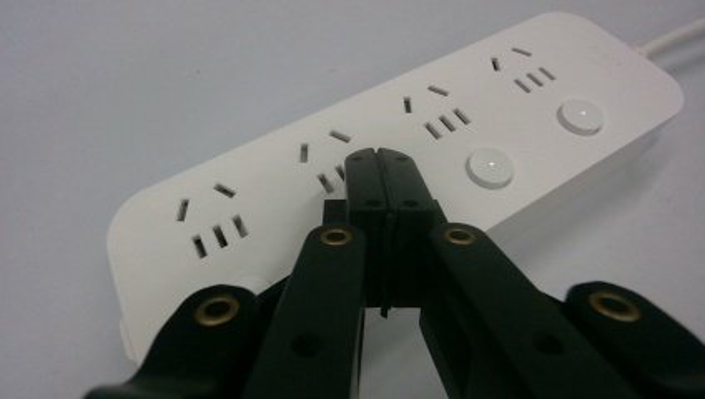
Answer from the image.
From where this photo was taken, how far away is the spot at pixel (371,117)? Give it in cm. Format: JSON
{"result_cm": 13}

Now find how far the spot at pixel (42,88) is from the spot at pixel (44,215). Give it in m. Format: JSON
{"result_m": 0.08}

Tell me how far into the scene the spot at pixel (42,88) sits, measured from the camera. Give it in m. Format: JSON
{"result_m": 0.18}

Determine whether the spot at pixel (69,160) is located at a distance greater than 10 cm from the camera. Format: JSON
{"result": true}

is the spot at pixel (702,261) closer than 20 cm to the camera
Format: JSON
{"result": true}

